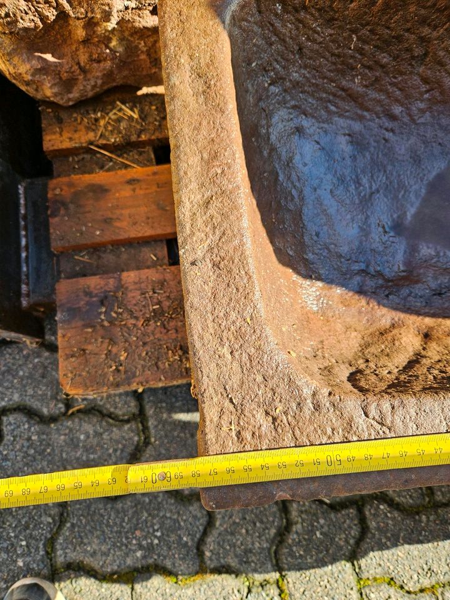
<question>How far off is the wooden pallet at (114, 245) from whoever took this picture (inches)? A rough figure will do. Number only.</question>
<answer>37</answer>
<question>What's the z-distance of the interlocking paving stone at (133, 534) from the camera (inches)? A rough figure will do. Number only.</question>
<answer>39</answer>
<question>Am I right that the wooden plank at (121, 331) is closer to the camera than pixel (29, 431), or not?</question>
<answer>yes</answer>
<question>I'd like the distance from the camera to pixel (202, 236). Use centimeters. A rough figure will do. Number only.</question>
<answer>77</answer>
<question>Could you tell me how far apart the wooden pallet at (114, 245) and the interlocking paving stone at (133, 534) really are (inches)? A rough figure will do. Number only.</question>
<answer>16</answer>
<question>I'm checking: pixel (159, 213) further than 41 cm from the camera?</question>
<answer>yes</answer>
